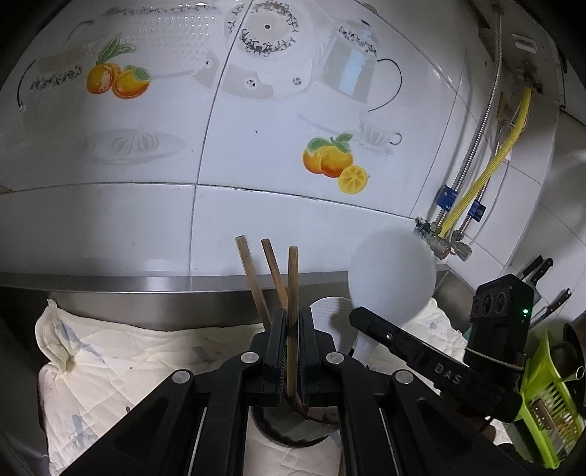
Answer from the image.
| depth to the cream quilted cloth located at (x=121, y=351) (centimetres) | 20 |
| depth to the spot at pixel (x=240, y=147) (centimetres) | 18 |
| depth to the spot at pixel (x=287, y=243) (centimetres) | 28 |
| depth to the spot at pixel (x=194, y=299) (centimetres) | 23 |
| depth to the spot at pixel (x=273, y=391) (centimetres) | 7 |
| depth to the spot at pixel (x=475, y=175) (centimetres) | 38 |
